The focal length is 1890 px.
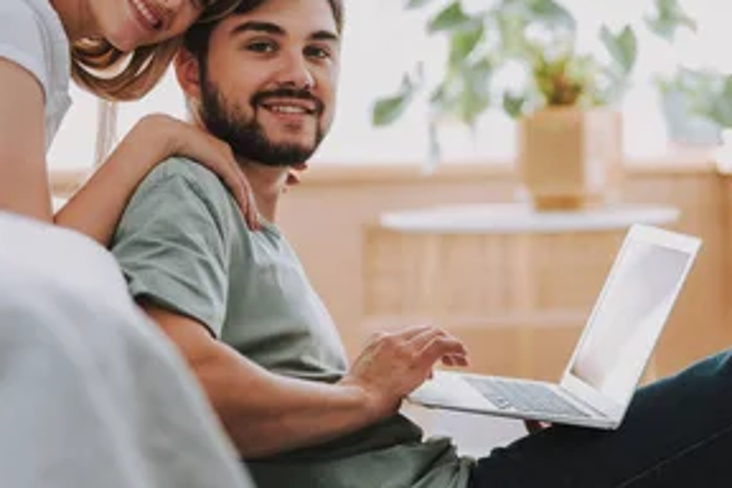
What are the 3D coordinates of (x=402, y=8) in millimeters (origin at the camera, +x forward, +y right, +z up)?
(4287, 84, 531)

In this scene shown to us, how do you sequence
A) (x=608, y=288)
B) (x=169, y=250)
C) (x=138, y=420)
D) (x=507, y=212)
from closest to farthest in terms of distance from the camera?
(x=138, y=420) → (x=169, y=250) → (x=608, y=288) → (x=507, y=212)

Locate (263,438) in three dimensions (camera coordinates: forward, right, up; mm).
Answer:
(1774, -96, -182)

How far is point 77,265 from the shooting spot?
1192mm

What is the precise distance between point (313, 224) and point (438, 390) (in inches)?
89.7

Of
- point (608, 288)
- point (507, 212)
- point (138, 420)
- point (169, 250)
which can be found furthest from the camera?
point (507, 212)

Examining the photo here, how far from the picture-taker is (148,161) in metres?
1.85

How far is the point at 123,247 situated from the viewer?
1.78 meters

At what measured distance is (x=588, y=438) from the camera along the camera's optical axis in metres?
1.89

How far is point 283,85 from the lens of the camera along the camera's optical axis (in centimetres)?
196

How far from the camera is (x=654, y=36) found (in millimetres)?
4365

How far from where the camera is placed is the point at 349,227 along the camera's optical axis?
14.1ft

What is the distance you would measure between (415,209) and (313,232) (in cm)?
25

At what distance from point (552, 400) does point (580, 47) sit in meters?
2.38

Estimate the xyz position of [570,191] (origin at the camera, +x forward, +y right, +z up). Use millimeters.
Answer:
(3895, 422, 108)

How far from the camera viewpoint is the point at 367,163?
14.1ft

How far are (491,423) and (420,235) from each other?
825mm

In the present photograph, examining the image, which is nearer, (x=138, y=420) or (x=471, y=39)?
(x=138, y=420)

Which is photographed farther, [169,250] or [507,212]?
[507,212]

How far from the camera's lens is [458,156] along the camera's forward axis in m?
4.45

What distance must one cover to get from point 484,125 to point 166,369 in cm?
340

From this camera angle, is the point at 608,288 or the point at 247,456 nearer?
the point at 247,456

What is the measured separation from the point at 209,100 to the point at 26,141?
275 millimetres
